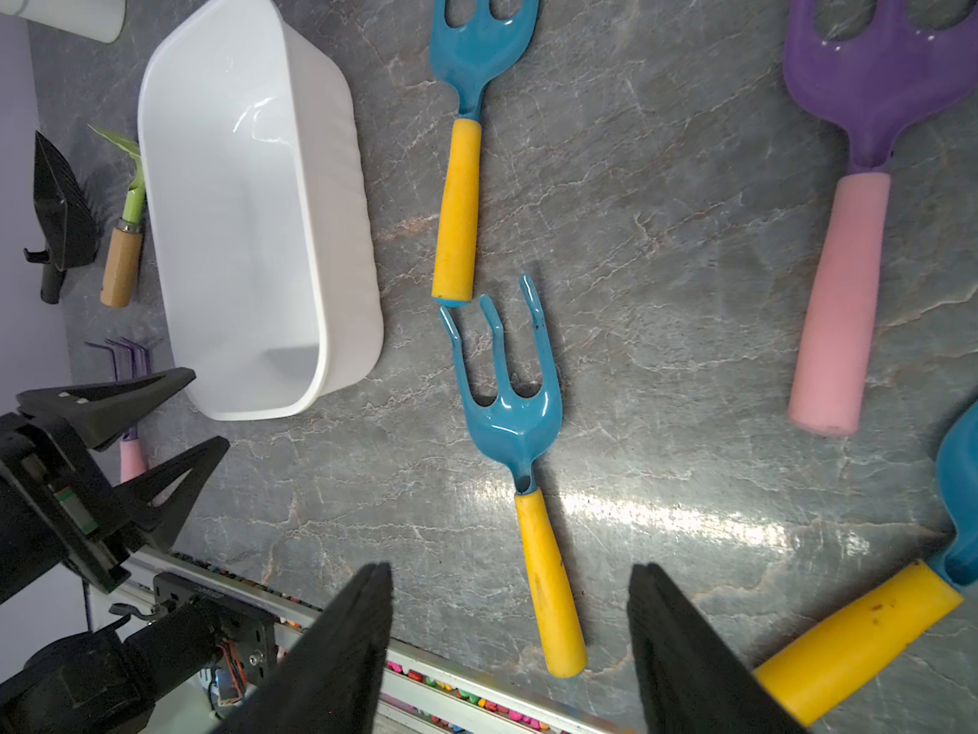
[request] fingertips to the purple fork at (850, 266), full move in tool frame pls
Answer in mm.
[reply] Using the gripper's own axes, the move from the fingertips to the purple fork at (850, 266) is 141 mm to the right, 43 mm up and 106 mm forward.
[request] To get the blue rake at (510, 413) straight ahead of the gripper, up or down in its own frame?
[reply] To aim directly at the blue rake at (510, 413), the end effector must shift, in its own frame, down.
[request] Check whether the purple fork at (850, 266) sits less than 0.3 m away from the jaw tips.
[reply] Yes
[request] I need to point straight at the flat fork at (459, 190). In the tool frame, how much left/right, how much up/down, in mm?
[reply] The in-plane displacement from the gripper axis to the flat fork at (459, 190) amounts to 29 mm to the left and 62 mm up.
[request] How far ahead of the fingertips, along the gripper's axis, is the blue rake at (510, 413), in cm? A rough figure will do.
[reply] The blue rake at (510, 413) is 15 cm ahead.
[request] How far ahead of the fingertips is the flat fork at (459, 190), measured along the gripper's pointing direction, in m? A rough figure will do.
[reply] 0.20 m along the approach axis.
